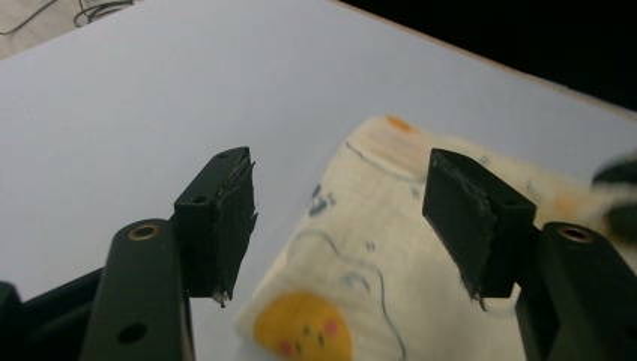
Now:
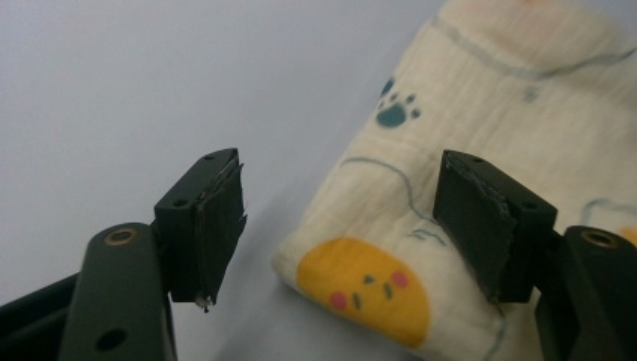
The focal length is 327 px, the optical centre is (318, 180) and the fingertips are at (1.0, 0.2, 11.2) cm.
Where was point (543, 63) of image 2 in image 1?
[419, 173]
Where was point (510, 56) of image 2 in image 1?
[397, 168]
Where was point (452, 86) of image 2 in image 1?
[360, 185]
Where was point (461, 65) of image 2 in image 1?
[366, 172]
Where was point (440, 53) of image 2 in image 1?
[351, 164]
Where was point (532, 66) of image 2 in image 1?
[413, 175]
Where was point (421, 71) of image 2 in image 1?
[338, 176]
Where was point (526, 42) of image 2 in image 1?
[406, 159]
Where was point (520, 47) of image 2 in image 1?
[403, 162]
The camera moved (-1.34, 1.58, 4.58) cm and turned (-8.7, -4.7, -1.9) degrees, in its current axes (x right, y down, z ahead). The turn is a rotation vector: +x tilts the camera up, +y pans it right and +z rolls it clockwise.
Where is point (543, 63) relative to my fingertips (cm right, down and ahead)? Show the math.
In image 1: (419, 173)
Lens distortion: small
Without the rotation = (419, 173) rotated by (8.7, 4.7, 1.9) degrees = (452, 126)
Disparity in x = 452 - 543 = -91 px
Pixels from centre = 452 - 318 = 134 px
Depth = (focal length * move right - pixels from centre * move ahead) / disparity = (327 * (-1.34) - 134 * 4.58) / (-91) = (-438.18 - 613.72) / (-91) = -1051.9 / (-91) = 11.6 cm
Right of the camera = (x - centre x) * depth / focal length = (543 - 318) * 11.6 / 327 = 8.0 cm
Down from the camera = (y - centre y) * depth / focal length = (63 - 180) * 11.6 / 327 = -4.2 cm
Offset = (right, down, depth) - fingertips = (8.0, -4.2, 11.6) - (1.0, 0.2, 11.2) = (7.0, -4.4, 0.4) cm
Between the fingers? no
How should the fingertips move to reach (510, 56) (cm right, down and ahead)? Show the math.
In image 1: (397, 168)
Lens distortion: small
Without the rotation = (397, 168) rotated by (8.7, 4.7, 1.9) degrees = (429, 120)
Disparity in x = 429 - 510 = -81 px
Pixels from centre = 429 - 318 = 111 px
Depth = (focal length * move right - pixels from centre * move ahead) / disparity = (327 * (-1.34) - 111 * 4.58) / (-81) = (-438.18 - 508.38) / (-81) = -946.56 / (-81) = 11.7 cm
Right of the camera = (x - centre x) * depth / focal length = (510 - 318) * 11.7 / 327 = 6.9 cm
Down from the camera = (y - centre y) * depth / focal length = (56 - 180) * 11.7 / 327 = -4.4 cm
Offset = (right, down, depth) - fingertips = (6.9, -4.4, 11.7) - (1.0, 0.2, 11.2) = (5.9, -4.6, 0.5) cm
Between the fingers? no
